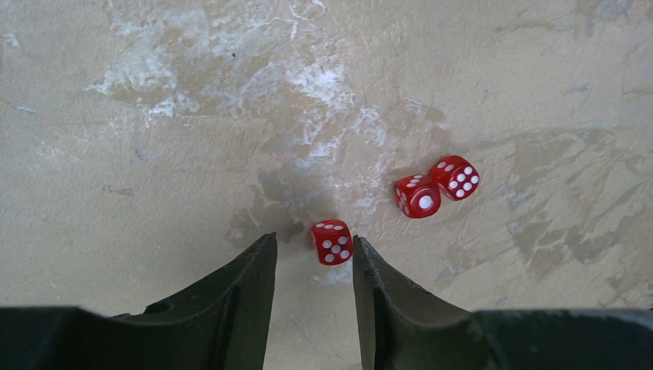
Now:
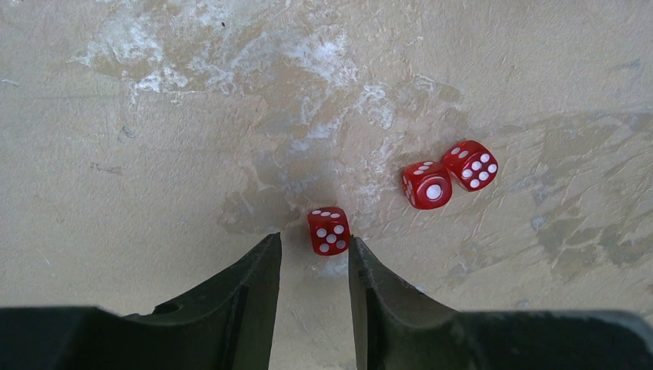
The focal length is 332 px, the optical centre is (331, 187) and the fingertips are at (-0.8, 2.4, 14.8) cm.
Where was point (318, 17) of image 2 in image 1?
[319, 48]
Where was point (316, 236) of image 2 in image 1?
[322, 247]
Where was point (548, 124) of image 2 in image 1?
[518, 139]
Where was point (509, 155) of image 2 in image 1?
[486, 167]
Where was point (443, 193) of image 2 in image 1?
[433, 203]
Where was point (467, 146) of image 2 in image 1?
[452, 161]
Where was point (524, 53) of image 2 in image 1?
[495, 79]
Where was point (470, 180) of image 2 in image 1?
[456, 191]
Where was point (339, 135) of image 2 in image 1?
[339, 153]
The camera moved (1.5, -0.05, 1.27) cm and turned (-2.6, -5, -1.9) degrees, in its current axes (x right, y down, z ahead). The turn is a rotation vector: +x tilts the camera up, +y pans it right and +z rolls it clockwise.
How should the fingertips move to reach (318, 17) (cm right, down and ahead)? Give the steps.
In image 1: (319, 48)
Lens distortion: small
Corrected for the turn = (319, 48) rotated by (2.6, 5, 1.9) degrees = (353, 30)
Parallax in x = 353 - 318 = 35 px
Pixels from centre = 353 - 331 = 22 px
Depth = (focal length * move right - pixels from centre * move ahead) / parallax = (332 * 1.5 - 22 * 1.27) / 35 = (498 - 27.94) / 35 = 470.06 / 35 = 13.4 cm
Right of the camera = (x - centre x) * depth / focal length = (318 - 331) * 13.4 / 332 = -0.5 cm
Down from the camera = (y - centre y) * depth / focal length = (17 - 187) * 13.4 / 332 = -6.9 cm
Offset = (right, down, depth) - fingertips = (-0.5, -6.9, 13.4) - (-0.8, 2.4, 14.8) = (0.3, -9.3, -1.4) cm
Between the fingers? no
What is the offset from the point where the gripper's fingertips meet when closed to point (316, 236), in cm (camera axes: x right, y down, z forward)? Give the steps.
In image 1: (322, 247)
Lens distortion: small
Corrected for the turn = (322, 247) rotated by (2.6, 5, 1.9) degrees = (349, 232)
Parallax in x = 349 - 316 = 33 px
Pixels from centre = 349 - 331 = 18 px
Depth = (focal length * move right - pixels from centre * move ahead) / parallax = (332 * 1.5 - 18 * 1.27) / 33 = (498 - 22.86) / 33 = 475.14 / 33 = 14.4 cm
Right of the camera = (x - centre x) * depth / focal length = (316 - 331) * 14.4 / 332 = -0.7 cm
Down from the camera = (y - centre y) * depth / focal length = (236 - 187) * 14.4 / 332 = 2.1 cm
Offset = (right, down, depth) - fingertips = (-0.7, 2.1, 14.4) - (-0.8, 2.4, 14.8) = (0.1, -0.3, -0.4) cm
Between the fingers? yes
